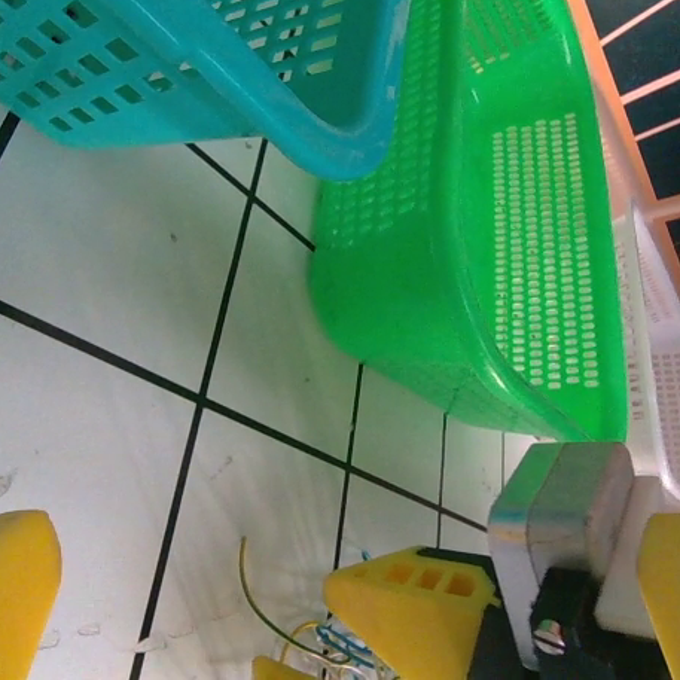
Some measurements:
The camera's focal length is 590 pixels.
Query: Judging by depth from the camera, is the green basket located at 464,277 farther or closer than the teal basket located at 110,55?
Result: farther
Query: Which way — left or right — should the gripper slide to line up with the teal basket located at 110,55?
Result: left
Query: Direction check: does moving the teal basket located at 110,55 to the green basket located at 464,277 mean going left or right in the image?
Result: right
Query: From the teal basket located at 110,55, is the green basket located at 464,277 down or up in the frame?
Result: down
